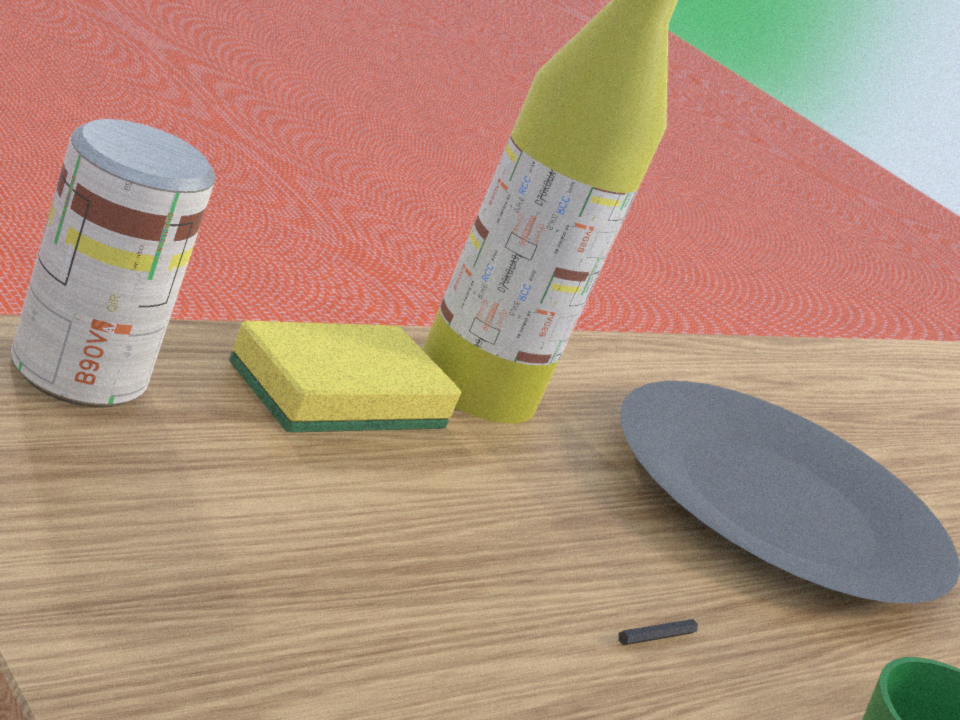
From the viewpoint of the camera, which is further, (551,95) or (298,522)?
(551,95)

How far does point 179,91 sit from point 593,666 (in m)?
3.054

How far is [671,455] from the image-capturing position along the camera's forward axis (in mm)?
868

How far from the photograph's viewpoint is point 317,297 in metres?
2.799

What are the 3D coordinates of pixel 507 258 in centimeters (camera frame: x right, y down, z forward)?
(1.5, -5.5, 79.6)

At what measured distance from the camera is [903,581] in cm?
82.8

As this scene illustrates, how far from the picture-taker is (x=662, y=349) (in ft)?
3.389

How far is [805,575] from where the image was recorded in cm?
78.1

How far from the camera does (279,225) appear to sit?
303.3cm

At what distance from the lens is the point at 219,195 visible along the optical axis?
3051 mm

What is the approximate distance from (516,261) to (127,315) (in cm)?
22.3

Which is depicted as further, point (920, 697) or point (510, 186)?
point (510, 186)

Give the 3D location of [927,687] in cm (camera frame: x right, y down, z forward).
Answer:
(18.8, 13.7, 61.6)

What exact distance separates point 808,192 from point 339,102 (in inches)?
73.70

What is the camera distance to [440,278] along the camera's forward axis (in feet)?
10.215

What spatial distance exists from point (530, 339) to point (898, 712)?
29.3 centimetres

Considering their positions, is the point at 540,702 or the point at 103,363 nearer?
the point at 540,702

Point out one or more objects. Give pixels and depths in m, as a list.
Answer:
- plate (790, 491): 0.897 m
- can (111, 262): 0.652 m
